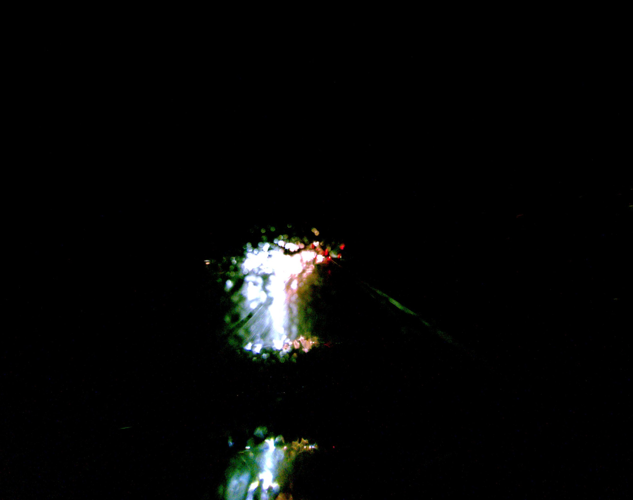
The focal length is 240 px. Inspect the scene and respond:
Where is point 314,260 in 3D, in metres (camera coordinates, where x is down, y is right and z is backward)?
(1.14, -0.64, -22.61)

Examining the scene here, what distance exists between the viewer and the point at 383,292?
8060 mm

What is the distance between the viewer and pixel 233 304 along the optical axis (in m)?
6.81

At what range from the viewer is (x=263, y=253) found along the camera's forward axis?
15.8 meters

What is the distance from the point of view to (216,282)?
36.8 ft

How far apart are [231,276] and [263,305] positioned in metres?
8.66

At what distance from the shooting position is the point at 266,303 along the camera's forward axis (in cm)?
686

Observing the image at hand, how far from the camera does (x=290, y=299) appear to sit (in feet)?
24.4

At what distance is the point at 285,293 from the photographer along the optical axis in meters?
8.47

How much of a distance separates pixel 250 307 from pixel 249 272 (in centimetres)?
942

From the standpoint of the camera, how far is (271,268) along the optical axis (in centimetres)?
1583

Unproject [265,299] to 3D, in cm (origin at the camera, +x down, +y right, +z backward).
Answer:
(150, -166, -704)

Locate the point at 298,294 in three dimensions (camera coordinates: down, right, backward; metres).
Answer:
(1.57, -0.78, -8.21)

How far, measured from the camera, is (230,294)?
827 centimetres
